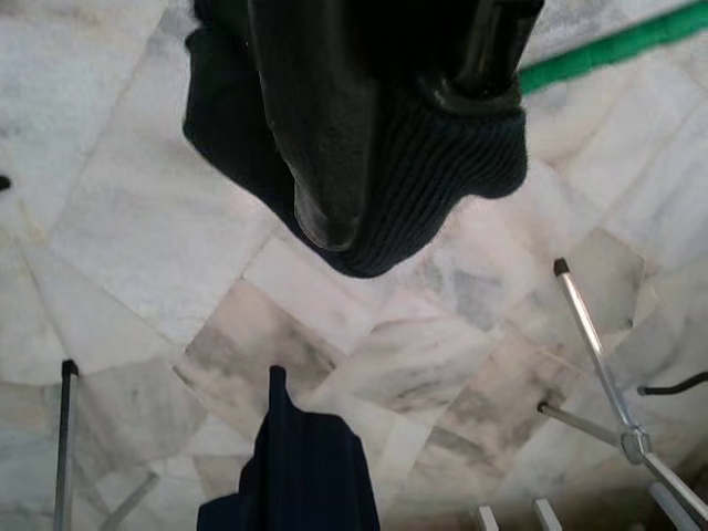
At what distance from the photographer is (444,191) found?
7.1 cm

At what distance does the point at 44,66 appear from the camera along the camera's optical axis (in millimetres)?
653

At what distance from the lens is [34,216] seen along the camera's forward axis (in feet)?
2.496

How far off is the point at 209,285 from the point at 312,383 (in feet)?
1.109

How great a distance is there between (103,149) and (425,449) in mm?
1036

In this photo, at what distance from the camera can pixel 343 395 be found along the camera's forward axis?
1.063 metres

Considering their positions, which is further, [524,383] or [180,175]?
[524,383]

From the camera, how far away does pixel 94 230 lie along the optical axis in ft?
2.585

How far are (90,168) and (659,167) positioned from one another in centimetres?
104.5

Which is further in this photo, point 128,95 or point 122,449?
point 122,449

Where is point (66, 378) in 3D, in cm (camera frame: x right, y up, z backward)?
(-58.9, -21.9, -91.0)

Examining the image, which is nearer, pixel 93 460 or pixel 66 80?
pixel 66 80

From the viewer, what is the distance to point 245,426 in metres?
1.086

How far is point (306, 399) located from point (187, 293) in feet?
1.267

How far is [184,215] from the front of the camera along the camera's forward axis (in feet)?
2.604

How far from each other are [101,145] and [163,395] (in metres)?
0.566

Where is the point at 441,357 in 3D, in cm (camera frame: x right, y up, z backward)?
(20.9, -19.9, -103.7)

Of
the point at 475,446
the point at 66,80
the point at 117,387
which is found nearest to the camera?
the point at 66,80

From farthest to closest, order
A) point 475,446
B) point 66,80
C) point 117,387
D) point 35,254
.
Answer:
point 475,446, point 117,387, point 35,254, point 66,80

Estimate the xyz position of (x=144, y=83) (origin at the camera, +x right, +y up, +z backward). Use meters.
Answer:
(-0.321, 0.292, -0.679)

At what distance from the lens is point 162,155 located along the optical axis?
736mm

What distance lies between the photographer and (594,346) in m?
0.872

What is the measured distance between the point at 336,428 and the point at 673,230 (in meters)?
0.839
